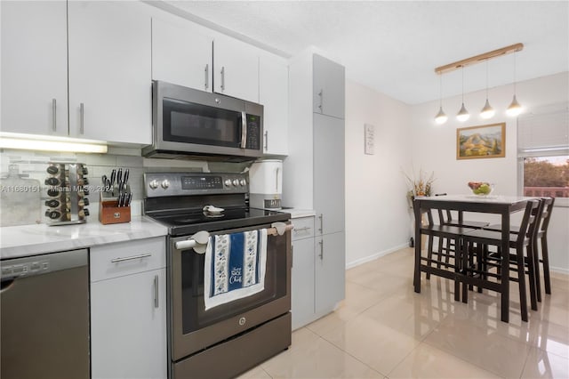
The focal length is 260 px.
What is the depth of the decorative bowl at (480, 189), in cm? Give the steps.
Edge pixels: (467, 185), (492, 186)
Actual size ≈ 28.5 cm
Size in the image = √((492 - 467)² + (186 - 185)²) = 25 px
Distance = focal length × actual size / size in the image = 260 × 28.5 / 25 = 296.4 cm
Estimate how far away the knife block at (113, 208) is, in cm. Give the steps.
Edge pixels: (105, 192), (105, 225)
Actual size ≈ 19.2 cm
Size in the image = 225 - 192 = 33 px
Distance = focal length × actual size / size in the image = 260 × 19.2 / 33 = 151.3 cm
